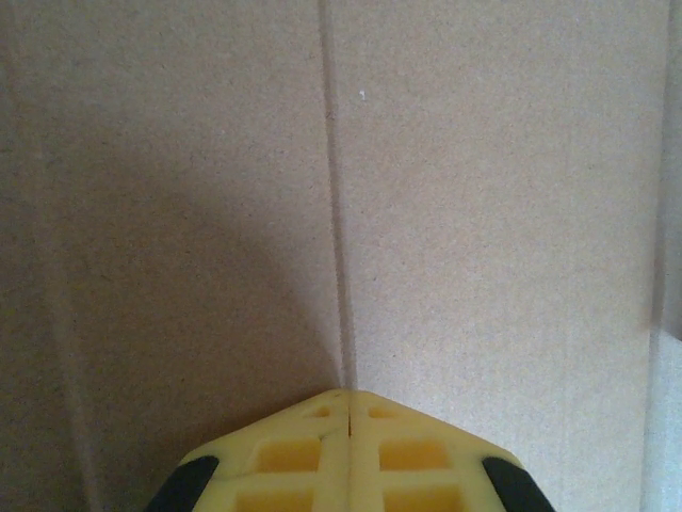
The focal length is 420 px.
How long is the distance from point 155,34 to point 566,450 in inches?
6.73

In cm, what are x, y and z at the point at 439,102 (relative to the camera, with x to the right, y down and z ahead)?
(2.4, -3.7, 10.0)

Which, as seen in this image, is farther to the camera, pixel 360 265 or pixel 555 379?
pixel 555 379

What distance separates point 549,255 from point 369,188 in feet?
0.248

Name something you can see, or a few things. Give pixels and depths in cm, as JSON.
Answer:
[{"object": "cardboard", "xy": [480, 213], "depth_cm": 11.3}]

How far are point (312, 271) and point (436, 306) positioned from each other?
0.124ft

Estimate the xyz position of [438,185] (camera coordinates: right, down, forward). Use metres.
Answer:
(0.024, -0.018, 0.103)

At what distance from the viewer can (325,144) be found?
8.5 cm

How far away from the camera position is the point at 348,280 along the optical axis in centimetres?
9.2

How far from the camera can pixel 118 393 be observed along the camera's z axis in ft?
0.229

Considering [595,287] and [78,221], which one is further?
[595,287]

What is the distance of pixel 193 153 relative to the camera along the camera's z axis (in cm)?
7.1

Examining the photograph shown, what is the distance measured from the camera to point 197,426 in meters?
0.077

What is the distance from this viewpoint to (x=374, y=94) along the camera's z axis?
0.090m

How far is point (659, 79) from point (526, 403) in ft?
0.438

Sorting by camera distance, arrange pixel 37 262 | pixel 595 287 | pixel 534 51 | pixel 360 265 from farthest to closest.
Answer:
pixel 595 287, pixel 534 51, pixel 360 265, pixel 37 262

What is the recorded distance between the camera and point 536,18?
11.9 cm

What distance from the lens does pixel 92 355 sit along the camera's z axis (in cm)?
6.7
